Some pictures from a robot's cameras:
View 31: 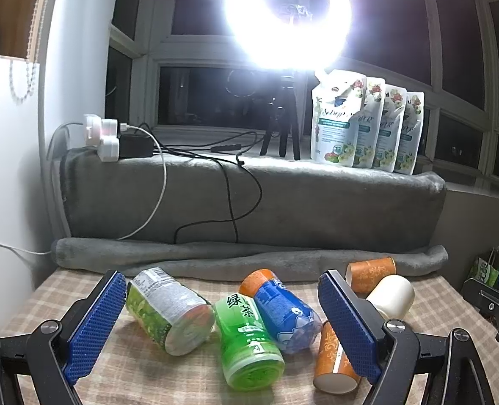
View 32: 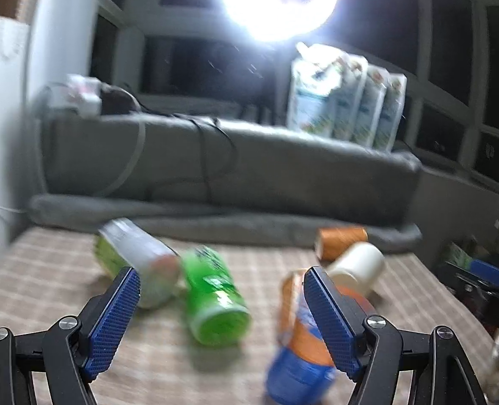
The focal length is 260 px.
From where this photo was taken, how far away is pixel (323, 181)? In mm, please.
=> 485 mm
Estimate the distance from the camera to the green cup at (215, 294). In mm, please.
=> 253 mm
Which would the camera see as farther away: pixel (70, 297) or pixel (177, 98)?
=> pixel (177, 98)
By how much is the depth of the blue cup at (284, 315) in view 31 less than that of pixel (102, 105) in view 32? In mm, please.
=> 78 mm
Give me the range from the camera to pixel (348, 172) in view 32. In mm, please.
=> 487 mm
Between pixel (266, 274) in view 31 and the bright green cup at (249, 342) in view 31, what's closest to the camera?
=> the bright green cup at (249, 342) in view 31
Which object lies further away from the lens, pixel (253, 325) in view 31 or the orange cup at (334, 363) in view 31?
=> pixel (253, 325) in view 31
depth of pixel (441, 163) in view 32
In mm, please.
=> 1449 mm
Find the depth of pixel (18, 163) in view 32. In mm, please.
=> 348 mm
